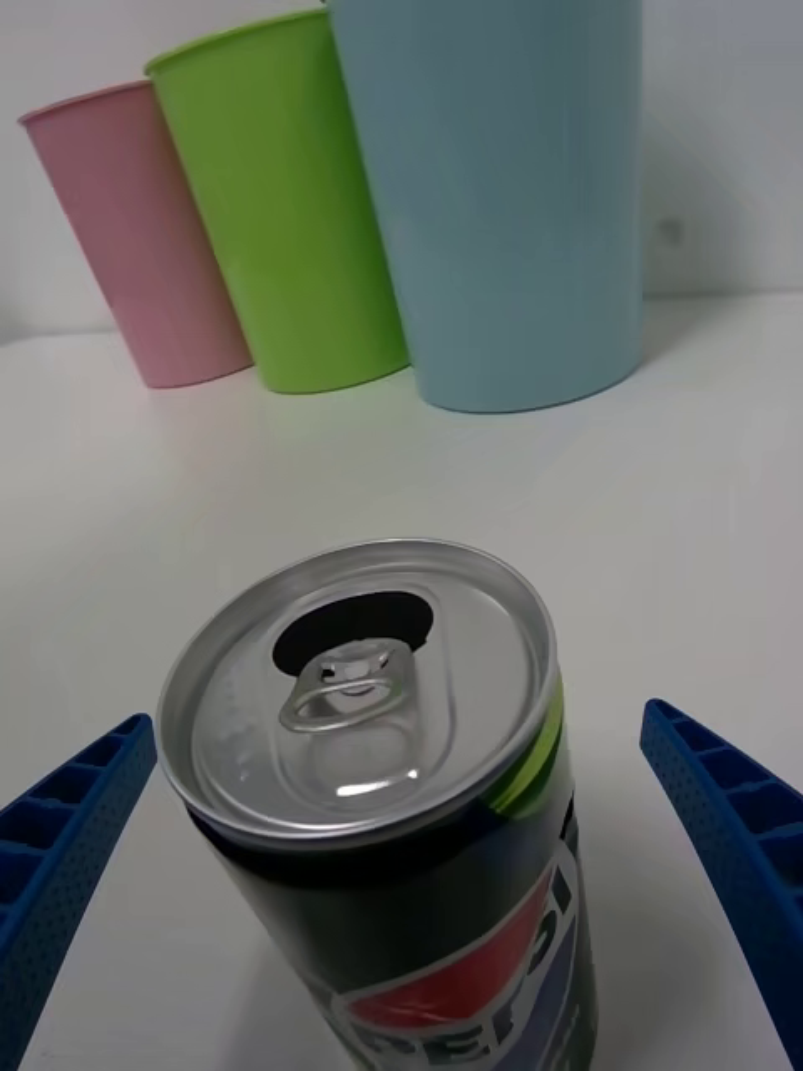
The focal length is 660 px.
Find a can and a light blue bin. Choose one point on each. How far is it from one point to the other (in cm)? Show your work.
Can: at (393, 775), depth ~ 7.1 cm
Light blue bin: at (502, 176), depth ~ 31.8 cm
Offset in the image plane ~ 20.9 cm
Depth offset = 31.8 - 7.1 = 24.7 cm
Total distance = sqrt(offset in the image plane**2 + depth offset**2) = sqrt(20.9**2 + 24.7**2) = 32.4 cm
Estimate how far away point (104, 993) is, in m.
0.16
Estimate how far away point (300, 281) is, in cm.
44.5
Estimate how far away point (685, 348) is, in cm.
41.2
